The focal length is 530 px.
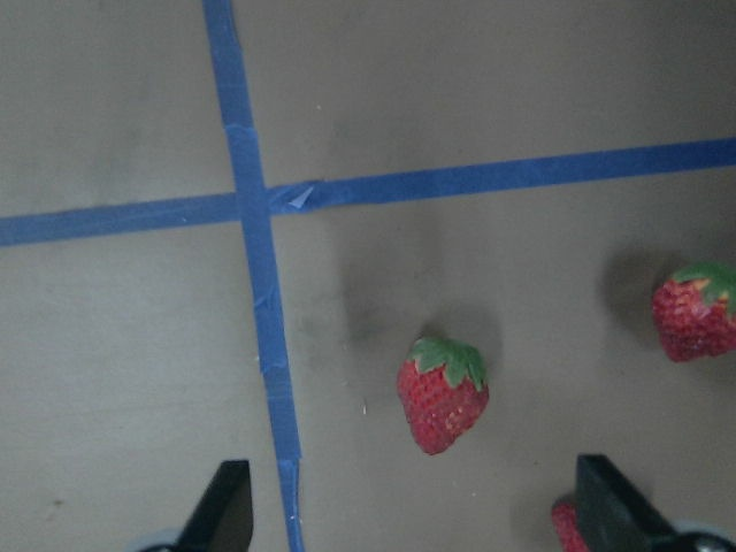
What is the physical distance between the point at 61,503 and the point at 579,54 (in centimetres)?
25.4

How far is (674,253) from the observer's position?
19.7 centimetres

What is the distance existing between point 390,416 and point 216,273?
86 mm

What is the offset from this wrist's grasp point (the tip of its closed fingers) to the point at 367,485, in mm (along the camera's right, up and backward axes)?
(-13, -27, -56)

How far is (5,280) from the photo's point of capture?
18.7 centimetres

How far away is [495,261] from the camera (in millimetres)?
194

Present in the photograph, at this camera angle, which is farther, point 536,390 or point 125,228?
point 536,390

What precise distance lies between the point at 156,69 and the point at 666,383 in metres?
0.22

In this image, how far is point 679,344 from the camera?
0.18m

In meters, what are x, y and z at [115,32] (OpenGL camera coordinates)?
(-0.081, 0.078, -0.169)

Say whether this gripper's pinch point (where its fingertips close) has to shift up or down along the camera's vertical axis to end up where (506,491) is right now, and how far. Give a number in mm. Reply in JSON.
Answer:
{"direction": "down", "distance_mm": 31}

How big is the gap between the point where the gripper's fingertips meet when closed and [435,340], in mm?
46

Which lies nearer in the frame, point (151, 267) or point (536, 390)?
point (151, 267)

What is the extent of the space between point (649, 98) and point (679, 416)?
0.413 ft

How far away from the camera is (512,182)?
187 millimetres

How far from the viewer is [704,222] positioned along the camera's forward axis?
0.20 meters

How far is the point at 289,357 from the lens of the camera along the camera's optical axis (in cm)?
20.0

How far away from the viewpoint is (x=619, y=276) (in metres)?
0.20

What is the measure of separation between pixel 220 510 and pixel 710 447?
20.2 cm

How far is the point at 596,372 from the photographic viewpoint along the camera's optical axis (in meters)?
0.21

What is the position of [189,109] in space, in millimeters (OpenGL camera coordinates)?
(-59, 55, -176)

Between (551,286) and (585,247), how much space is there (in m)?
0.02

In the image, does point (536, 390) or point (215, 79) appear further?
point (536, 390)

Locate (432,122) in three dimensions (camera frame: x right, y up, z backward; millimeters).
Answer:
(21, 52, -181)

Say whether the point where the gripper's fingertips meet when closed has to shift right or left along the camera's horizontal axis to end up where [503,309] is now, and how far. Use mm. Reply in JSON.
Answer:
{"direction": "right", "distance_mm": 38}
